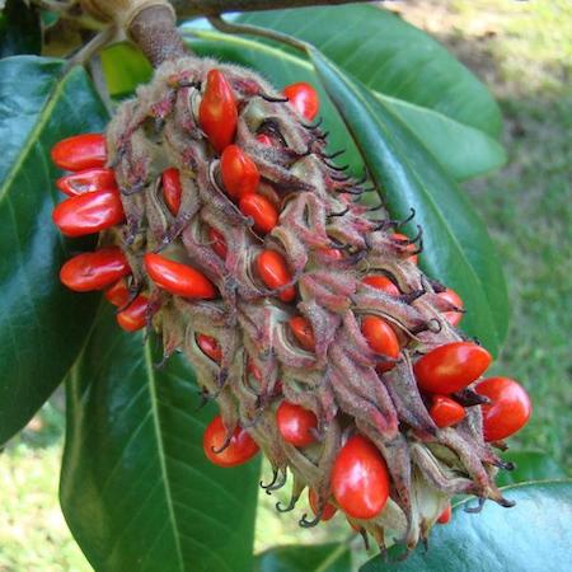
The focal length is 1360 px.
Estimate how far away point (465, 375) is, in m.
0.194
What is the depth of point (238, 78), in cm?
22.6
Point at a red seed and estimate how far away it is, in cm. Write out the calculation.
Pixel: (360, 478)
Endpoints: (356, 435), (364, 519)
Apparent size = √((364 − 356)² + (519 − 435)²) = 84 px
True size ≈ 1.2 cm
Distance = focal length × true size / apparent size = 1360 × 1.2 / 84 = 19.4 cm
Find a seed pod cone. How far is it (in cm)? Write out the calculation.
Pixel: (318, 298)
Endpoints: (146, 88), (440, 511)
Apparent size = √((440 − 146)² + (511 − 88)²) = 515 px
True size ≈ 7.9 cm
Distance = focal length × true size / apparent size = 1360 × 7.9 / 515 = 20.9 cm
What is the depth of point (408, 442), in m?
0.195
